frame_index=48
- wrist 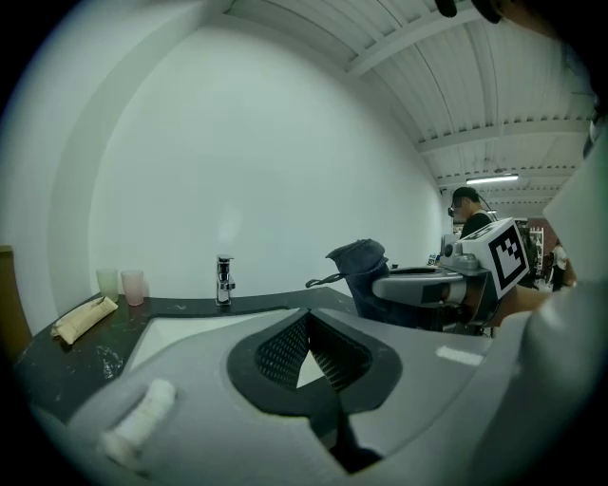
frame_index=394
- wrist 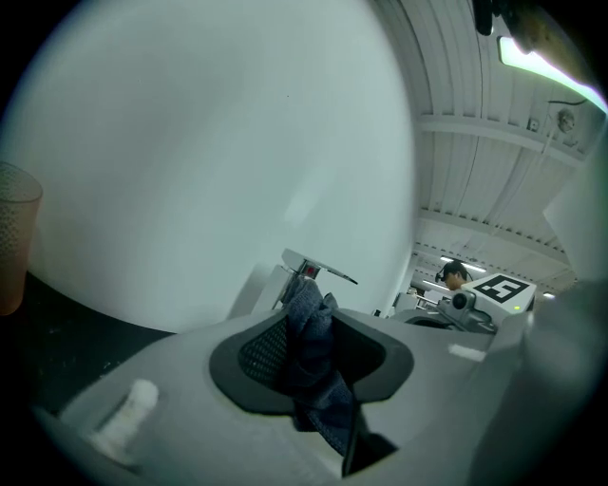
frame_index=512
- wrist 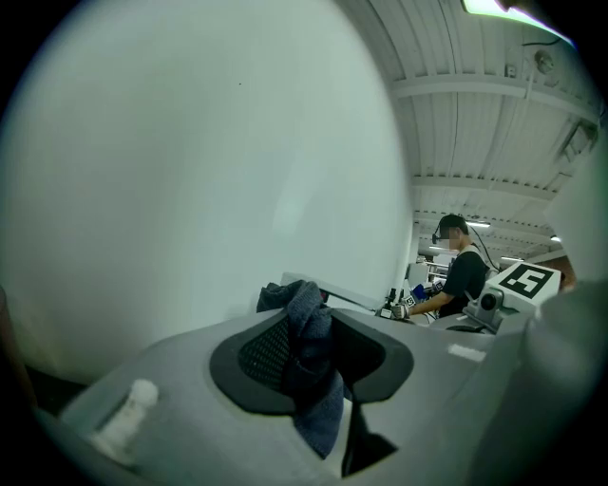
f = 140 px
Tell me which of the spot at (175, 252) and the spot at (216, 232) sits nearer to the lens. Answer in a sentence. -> It's the spot at (175, 252).
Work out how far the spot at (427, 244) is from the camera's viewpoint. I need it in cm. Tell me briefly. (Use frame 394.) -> Around 313.2 cm.
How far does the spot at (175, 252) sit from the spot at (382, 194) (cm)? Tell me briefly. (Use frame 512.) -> Roughly 69.3 cm.
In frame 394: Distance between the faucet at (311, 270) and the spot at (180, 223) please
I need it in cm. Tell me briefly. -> Straight line: 15.3 cm.
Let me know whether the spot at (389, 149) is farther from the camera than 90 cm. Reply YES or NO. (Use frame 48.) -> YES
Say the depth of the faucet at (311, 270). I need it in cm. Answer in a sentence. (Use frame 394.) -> The depth is 16.3 cm.
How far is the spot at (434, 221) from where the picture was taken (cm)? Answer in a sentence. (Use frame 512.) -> It's 323.0 cm away.
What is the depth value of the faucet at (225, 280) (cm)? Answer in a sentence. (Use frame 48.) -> It's roughly 41.5 cm from the lens.
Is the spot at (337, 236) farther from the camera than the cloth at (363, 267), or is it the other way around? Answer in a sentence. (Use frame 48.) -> The spot at (337, 236) is deeper.
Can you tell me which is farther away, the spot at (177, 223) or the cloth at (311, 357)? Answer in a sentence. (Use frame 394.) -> The spot at (177, 223) lies farther out.
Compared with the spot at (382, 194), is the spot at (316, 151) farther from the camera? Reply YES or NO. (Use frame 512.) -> NO
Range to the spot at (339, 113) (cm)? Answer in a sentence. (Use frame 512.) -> The spot at (339, 113) sits about 26.5 cm away.
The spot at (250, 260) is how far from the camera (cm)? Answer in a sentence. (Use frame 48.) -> That's 52.5 cm.
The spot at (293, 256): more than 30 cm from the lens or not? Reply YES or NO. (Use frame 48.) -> YES
